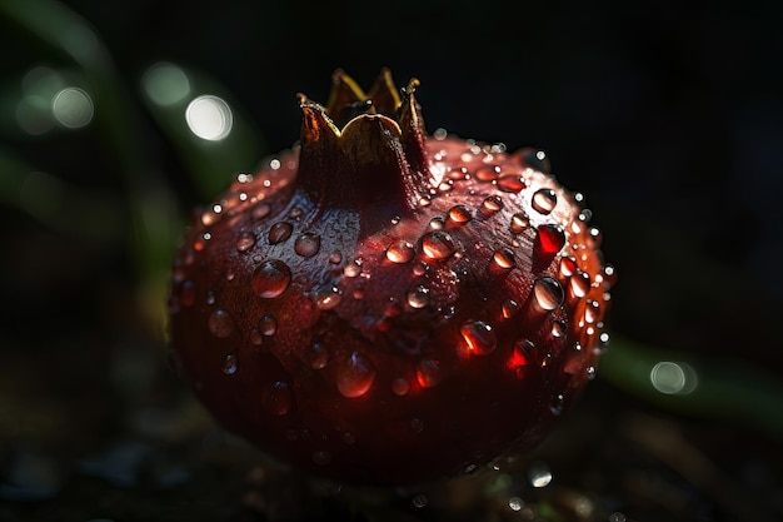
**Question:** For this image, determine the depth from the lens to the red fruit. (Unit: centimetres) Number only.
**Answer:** 26.7

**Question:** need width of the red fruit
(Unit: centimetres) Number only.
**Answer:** 8.5

